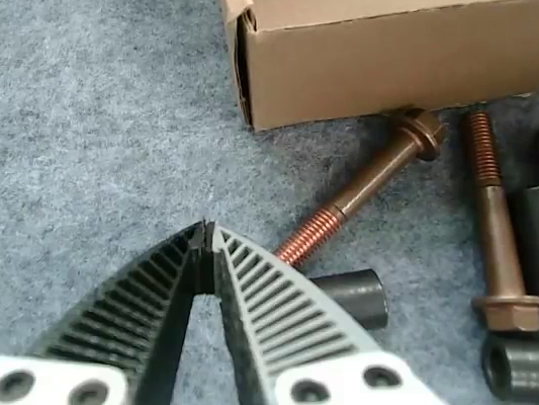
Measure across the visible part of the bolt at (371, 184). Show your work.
Actual size ≈ 5.7 cm
Opposite edges: (319, 246), (432, 113)
Apparent size = √((432 - 319)² + (246 - 113)²) = 175 px
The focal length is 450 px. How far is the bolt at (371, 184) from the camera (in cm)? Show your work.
Distance = focal length · actual size / apparent size = 450 · 5.7 / 175 = 14.7 cm
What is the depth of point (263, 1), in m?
0.183
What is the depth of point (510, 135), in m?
0.156
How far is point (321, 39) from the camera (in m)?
0.113
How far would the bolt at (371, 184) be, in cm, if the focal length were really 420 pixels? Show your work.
Distance = focal length · actual size / apparent size = 420 · 5.7 / 175 = 13.7 cm
